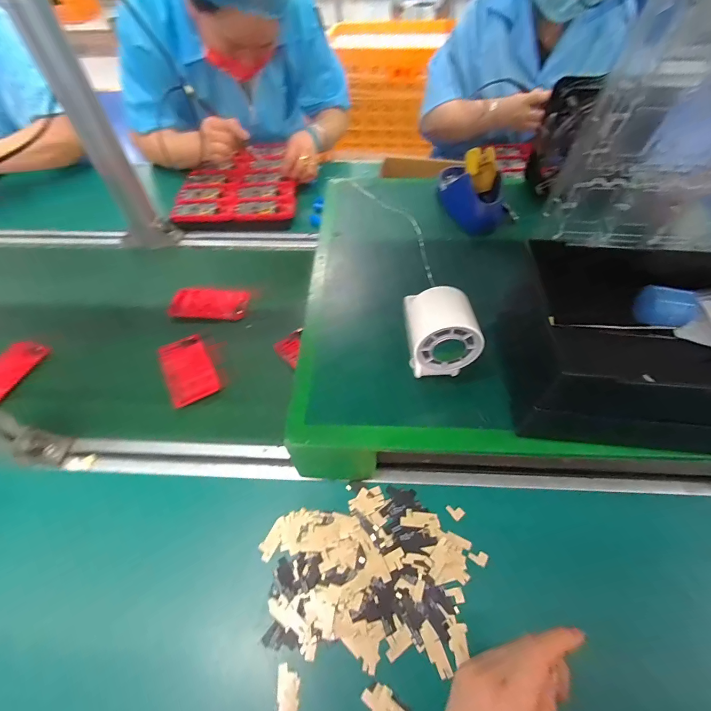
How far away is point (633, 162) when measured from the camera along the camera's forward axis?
28.5 centimetres

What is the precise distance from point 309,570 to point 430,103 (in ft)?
3.585

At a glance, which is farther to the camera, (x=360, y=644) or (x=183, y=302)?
(x=183, y=302)

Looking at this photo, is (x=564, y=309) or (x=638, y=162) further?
(x=564, y=309)

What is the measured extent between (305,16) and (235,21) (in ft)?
0.721

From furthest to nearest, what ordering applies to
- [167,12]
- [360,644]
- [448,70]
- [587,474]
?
1. [448,70]
2. [167,12]
3. [587,474]
4. [360,644]

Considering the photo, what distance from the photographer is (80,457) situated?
453 mm

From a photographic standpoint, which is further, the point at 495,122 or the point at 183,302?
the point at 495,122

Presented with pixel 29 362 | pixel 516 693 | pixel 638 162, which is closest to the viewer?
pixel 516 693

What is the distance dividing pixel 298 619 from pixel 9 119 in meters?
1.207

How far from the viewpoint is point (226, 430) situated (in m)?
0.516

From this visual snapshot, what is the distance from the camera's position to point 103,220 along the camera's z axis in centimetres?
102.7

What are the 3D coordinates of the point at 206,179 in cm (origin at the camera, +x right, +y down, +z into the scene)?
(-33.7, -39.8, 82.4)

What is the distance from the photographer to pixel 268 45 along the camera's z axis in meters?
0.683

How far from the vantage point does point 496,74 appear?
84.5 centimetres

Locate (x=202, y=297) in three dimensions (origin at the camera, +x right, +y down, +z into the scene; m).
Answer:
(-0.257, -0.097, 0.613)

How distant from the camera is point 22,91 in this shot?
2.634ft

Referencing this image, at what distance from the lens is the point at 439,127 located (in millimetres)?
934

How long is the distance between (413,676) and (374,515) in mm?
139

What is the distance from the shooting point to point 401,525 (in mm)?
401

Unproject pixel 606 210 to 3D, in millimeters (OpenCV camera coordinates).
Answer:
(228, -131, 331)

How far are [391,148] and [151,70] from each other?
3.490 feet

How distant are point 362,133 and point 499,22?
0.857m
